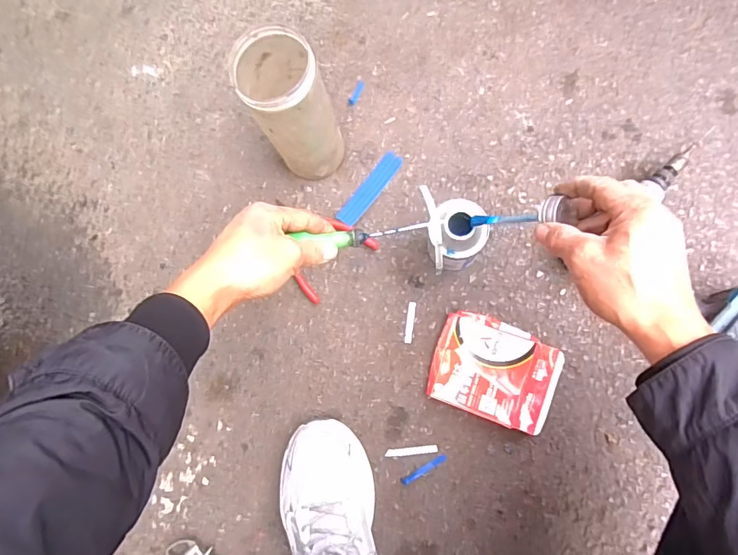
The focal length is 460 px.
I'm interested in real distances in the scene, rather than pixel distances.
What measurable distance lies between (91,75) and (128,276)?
0.306 meters

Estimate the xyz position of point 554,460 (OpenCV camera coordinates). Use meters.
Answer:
(0.227, 0.225, 0.553)

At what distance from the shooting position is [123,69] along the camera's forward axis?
0.695m

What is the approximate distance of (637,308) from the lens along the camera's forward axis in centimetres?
31.6

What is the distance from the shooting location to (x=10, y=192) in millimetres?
686

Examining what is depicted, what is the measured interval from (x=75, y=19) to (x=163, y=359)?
2.288 feet

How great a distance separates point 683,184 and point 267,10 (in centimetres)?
61.1

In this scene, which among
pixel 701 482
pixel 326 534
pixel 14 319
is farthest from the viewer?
pixel 14 319

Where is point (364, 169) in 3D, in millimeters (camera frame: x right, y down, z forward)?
(-6, -145, 636)

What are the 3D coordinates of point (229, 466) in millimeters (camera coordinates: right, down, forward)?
(-185, 252, 597)

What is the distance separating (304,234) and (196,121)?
1.116ft

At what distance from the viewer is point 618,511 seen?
54.0 cm

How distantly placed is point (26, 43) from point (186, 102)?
0.276m

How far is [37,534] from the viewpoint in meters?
0.189

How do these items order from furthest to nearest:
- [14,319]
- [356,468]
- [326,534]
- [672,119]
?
[14,319], [672,119], [356,468], [326,534]

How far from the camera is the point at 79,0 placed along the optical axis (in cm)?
72.0

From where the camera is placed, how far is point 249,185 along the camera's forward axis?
25.59 inches

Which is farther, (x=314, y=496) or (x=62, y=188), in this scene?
(x=62, y=188)

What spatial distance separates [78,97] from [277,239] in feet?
1.723

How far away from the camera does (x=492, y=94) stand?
631 mm

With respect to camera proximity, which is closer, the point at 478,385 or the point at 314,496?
the point at 314,496

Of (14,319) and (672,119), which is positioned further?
(14,319)

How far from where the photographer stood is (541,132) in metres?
0.616
